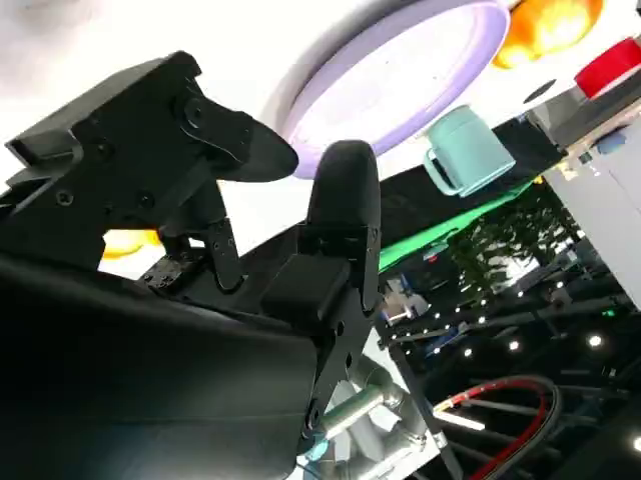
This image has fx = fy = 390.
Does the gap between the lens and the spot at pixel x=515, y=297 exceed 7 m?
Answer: no
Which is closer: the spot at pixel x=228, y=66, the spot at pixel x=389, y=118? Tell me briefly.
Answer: The spot at pixel x=228, y=66 is nearer the lens.
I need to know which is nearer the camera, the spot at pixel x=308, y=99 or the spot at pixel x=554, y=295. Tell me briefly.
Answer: The spot at pixel x=308, y=99.
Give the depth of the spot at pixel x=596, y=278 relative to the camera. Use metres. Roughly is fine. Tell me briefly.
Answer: About 4.1 m.
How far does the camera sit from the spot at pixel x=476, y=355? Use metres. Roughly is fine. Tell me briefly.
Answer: It's 4.8 m away.
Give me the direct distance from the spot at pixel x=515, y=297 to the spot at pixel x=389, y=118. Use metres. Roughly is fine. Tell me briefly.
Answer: Approximately 4.8 m.
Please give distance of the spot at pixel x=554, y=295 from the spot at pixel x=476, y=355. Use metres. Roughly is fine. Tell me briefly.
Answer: It's about 1.1 m.
